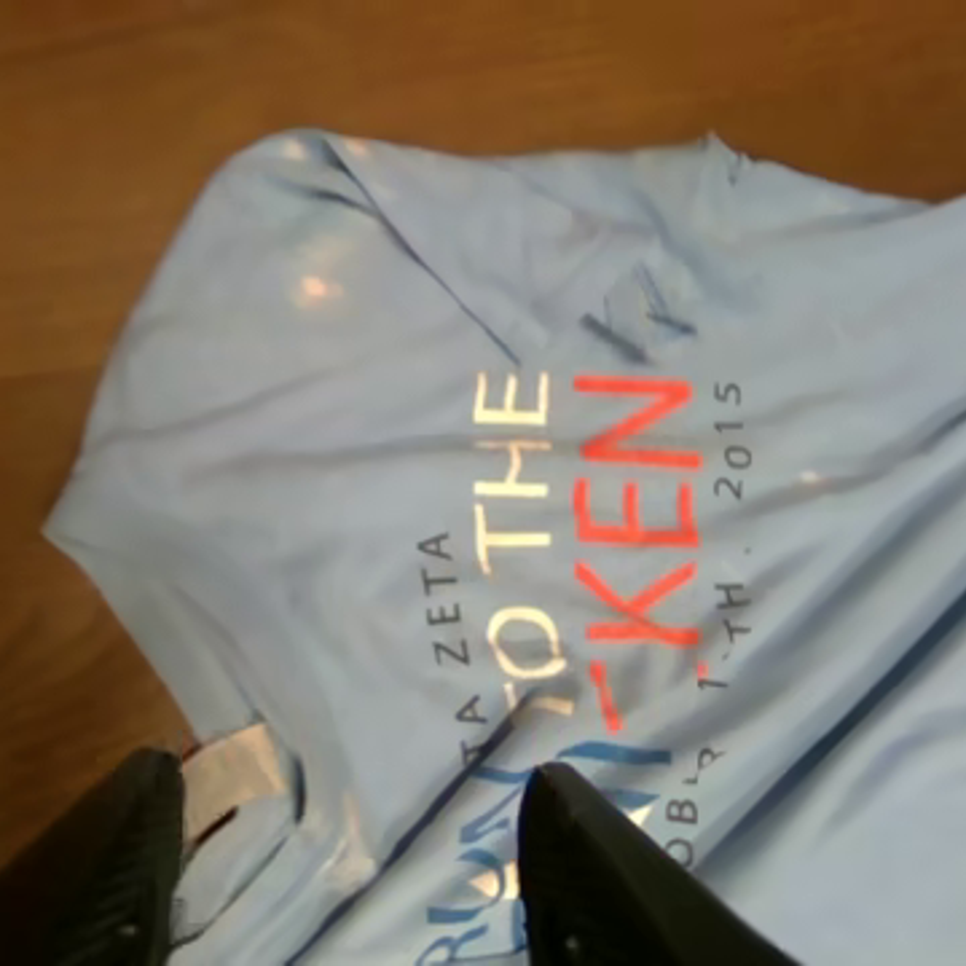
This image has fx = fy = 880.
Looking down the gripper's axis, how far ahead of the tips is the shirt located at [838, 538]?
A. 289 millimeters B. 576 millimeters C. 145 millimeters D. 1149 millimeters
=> A.
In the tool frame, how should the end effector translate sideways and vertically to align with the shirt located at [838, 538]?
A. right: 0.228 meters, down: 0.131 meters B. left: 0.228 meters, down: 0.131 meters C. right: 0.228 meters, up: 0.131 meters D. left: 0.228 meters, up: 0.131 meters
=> A.
